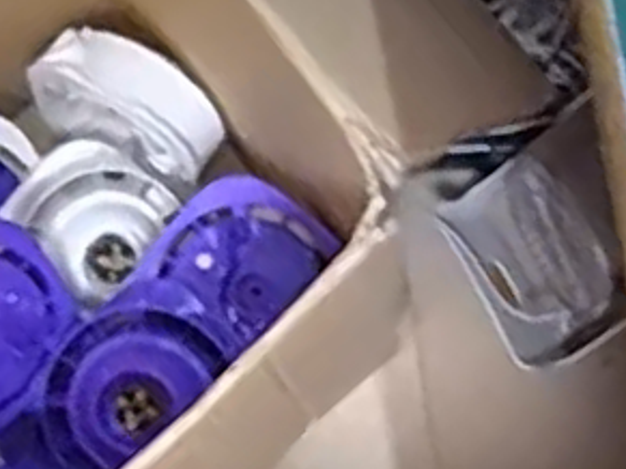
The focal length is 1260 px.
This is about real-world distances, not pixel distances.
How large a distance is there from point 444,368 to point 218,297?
0.21 metres

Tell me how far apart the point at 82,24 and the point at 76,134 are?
8.8 cm

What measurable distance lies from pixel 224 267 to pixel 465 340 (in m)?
0.21

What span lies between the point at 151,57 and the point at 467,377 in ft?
1.12

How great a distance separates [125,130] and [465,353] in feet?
1.03

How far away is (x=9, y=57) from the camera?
0.95 m

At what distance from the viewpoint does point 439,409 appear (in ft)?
3.23

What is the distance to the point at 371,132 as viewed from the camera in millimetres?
611

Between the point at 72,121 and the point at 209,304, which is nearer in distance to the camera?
the point at 209,304

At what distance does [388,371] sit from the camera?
3.265ft

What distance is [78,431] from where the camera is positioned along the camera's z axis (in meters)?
0.82

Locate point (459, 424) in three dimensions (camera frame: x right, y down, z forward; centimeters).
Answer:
(11.5, 15.0, 98.1)

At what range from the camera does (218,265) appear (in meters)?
0.88

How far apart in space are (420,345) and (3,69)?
0.38m

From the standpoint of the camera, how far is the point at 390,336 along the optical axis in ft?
3.28

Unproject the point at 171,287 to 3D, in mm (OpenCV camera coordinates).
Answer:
(-97, 37, 878)

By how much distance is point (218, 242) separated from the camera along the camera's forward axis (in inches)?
34.72

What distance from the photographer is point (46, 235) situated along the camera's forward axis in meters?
0.91

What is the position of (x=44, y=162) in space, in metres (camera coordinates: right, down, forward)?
(-0.196, -0.052, 0.953)
